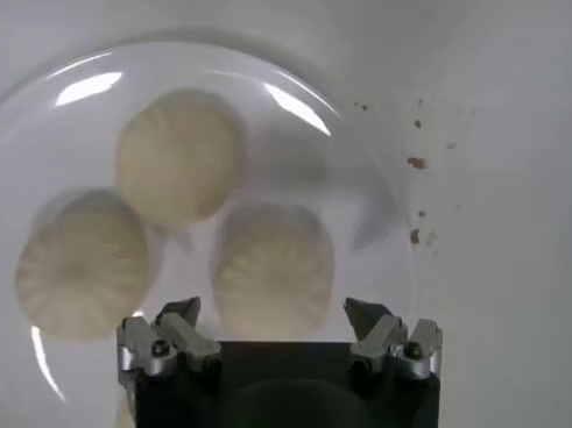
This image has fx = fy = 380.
farther one between the spot at x=471, y=216 and the spot at x=115, y=43:
spot at x=471, y=216
farther one between the spot at x=386, y=66 and the spot at x=142, y=178:
spot at x=386, y=66
farther one between the spot at x=76, y=325 and the spot at x=444, y=263:
spot at x=444, y=263
dist the spot at x=76, y=325 to the spot at x=471, y=216 (cm):
28.5
the spot at x=382, y=130 depth (from camera) (cm):
28.0
